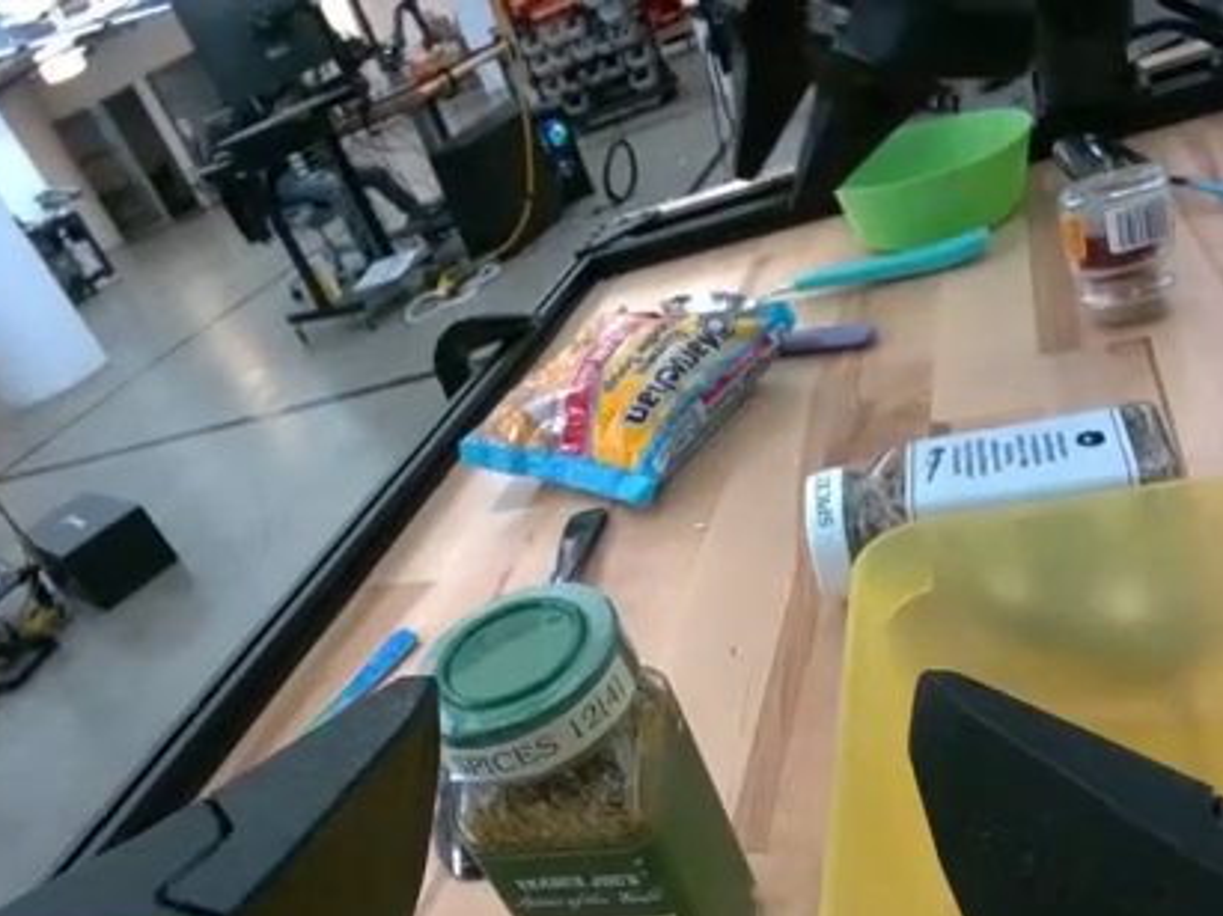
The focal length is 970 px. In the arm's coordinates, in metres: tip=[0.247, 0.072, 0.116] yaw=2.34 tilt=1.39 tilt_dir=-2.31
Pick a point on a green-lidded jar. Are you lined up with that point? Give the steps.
Green-lidded jar: pixel (596, 828)
Going straight down, the gripper lands: below the image
Offset right in the image: about -0.036 m
Offset up in the image: about 0.052 m
Image right, in the arm's axes = (cos(yaw), sin(yaw)) = (cos(2.34), sin(2.34)) = (-0.696, 0.718)
Image up, in the arm's axes = (-sin(yaw), cos(yaw)) = (-0.718, -0.696)
Move = offset right * image right + offset up * image up = -0.036 * (-0.696, 0.718) + 0.052 * (-0.718, -0.696) = (-0.012, -0.062) m
Goal = tip + move = (0.247, 0.072) + (-0.012, -0.062) = (0.235, 0.010) m
Distance to move = sqrt((-0.012)^2 + (-0.062)^2) = 0.063 m
Lined up (within 0.02 m)? 0.063 >= 0.02, so no
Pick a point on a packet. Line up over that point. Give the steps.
Packet: pixel (617, 405)
Going straight down, the gripper lands: below the image
Offset right in the image: about -0.034 m
Offset up in the image: about 0.335 m
Image right, in the arm's axes = (cos(yaw), sin(yaw)) = (cos(2.34), sin(2.34)) = (-0.696, 0.718)
Image up, in the arm's axes = (-sin(yaw), cos(yaw)) = (-0.718, -0.696)
Move = offset right * image right + offset up * image up = -0.034 * (-0.696, 0.718) + 0.335 * (-0.718, -0.696) = (-0.217, -0.258) m
Goal = tip + move = (0.247, 0.072) + (-0.217, -0.258) = (0.030, -0.186) m
Distance to move = sqrt((-0.217)^2 + (-0.258)^2) = 0.337 m
Lined up before the move (within 0.02 m)? 0.337 >= 0.02, so no
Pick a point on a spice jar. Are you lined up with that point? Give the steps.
Spice jar: pixel (1111, 206)
Going straight down, the gripper lands: below the image
Offset right in the image: about 0.188 m
Offset up in the image: about 0.325 m
Image right, in the arm's axes = (cos(yaw), sin(yaw)) = (cos(2.34), sin(2.34)) = (-0.696, 0.718)
Image up, in the arm's axes = (-sin(yaw), cos(yaw)) = (-0.718, -0.696)
Move = offset right * image right + offset up * image up = 0.188 * (-0.696, 0.718) + 0.325 * (-0.718, -0.696) = (-0.364, -0.091) m
Goal = tip + move = (0.247, 0.072) + (-0.364, -0.091) = (-0.117, -0.019) m
Distance to move = sqrt((-0.364)^2 + (-0.091)^2) = 0.375 m
Lined up (within 0.02 m)? 0.375 >= 0.02, so no
